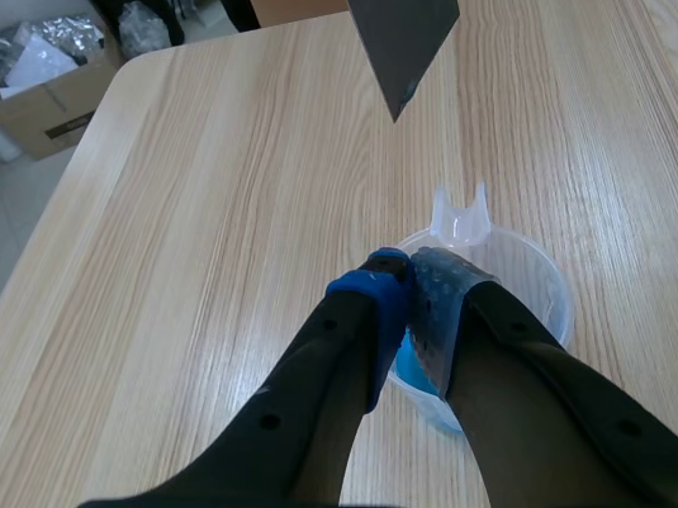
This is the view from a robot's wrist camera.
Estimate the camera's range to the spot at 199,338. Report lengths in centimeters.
35.7 cm
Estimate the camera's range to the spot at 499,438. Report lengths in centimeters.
8.9 cm
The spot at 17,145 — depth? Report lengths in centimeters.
199.6 cm
